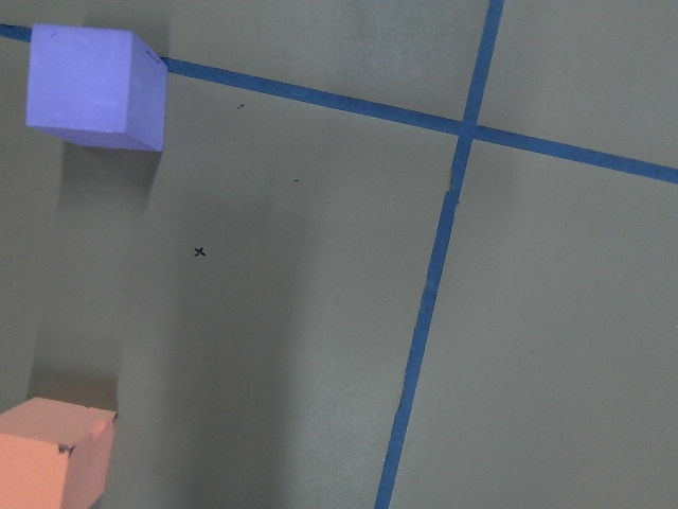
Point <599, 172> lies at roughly 34.8 cm from the camera.
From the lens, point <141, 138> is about 31.0 cm away.
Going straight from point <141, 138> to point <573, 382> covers 33.8 cm.
